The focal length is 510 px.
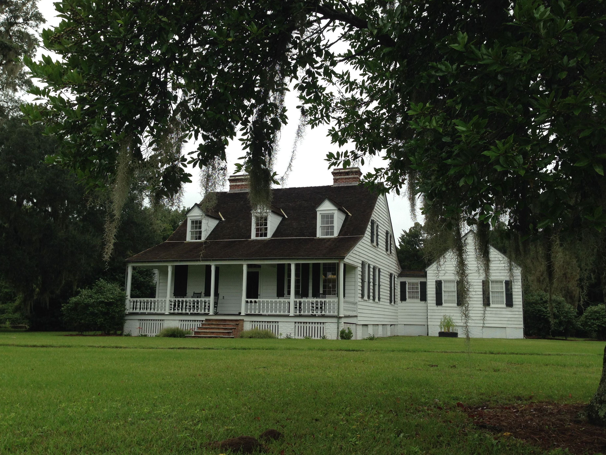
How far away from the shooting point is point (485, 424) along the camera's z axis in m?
4.93

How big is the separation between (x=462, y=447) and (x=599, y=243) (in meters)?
2.18

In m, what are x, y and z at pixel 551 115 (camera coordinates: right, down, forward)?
(1.71, -0.77, 3.52)

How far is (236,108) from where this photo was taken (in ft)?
17.9

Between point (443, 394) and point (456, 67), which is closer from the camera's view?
point (456, 67)

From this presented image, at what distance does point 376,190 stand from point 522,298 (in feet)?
72.4

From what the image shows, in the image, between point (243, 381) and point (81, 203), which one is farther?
point (81, 203)

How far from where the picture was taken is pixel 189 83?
16.3 ft

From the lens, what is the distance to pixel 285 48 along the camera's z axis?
5320 millimetres

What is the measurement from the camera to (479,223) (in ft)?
17.3

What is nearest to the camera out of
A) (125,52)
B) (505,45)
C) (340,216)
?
(505,45)

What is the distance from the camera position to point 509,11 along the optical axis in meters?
4.40

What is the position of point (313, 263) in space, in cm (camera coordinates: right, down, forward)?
(43, 147, 2090)

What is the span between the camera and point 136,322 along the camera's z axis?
70.0 feet

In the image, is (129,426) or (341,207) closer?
(129,426)

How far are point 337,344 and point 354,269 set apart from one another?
591 centimetres

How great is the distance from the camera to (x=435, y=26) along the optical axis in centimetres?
489

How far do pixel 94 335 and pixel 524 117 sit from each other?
19.9m

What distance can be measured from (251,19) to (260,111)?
1.02m

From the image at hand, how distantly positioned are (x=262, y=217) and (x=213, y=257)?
15014 millimetres

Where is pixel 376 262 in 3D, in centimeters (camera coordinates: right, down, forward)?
(337, 158, 2347)

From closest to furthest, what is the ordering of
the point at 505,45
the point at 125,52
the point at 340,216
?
the point at 505,45 < the point at 125,52 < the point at 340,216

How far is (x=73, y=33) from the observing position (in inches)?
187
